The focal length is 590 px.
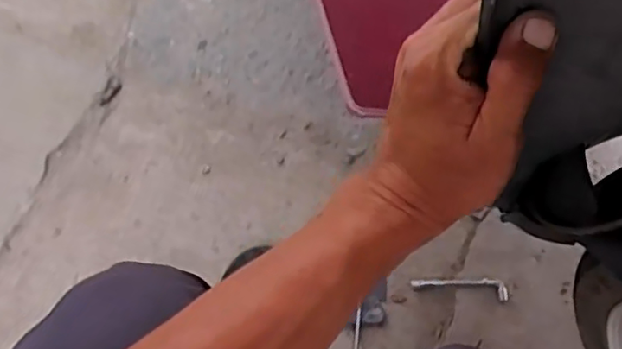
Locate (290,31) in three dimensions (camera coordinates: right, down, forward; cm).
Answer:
(-3.3, -24.6, 102.8)

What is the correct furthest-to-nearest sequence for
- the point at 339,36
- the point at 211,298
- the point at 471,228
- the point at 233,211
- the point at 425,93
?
the point at 233,211 → the point at 471,228 → the point at 339,36 → the point at 211,298 → the point at 425,93

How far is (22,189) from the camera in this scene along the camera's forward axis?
1.007 metres

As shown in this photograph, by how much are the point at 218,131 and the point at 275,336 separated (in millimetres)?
744

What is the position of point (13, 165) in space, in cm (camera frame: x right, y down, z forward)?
(-44.0, -1.6, 98.7)

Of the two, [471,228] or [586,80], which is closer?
[586,80]

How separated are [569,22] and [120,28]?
97.5cm

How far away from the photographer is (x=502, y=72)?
0.807 feet

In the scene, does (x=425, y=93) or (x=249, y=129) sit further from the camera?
(x=249, y=129)

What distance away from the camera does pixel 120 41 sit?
3.583 feet

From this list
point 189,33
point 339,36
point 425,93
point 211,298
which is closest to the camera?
point 425,93

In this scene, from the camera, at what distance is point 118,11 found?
1.087 meters

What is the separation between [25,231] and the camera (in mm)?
968

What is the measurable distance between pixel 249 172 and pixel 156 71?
254mm

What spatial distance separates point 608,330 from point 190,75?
75.4 cm

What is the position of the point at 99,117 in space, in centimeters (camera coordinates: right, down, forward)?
(-34.3, -9.7, 105.3)

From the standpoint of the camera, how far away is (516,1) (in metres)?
0.233

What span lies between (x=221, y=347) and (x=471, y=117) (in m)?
0.157

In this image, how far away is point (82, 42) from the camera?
1.082 metres

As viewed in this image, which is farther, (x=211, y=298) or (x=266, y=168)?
(x=266, y=168)

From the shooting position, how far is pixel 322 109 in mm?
990

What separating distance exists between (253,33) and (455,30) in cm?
82.1

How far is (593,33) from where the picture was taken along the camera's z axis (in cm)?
24.4
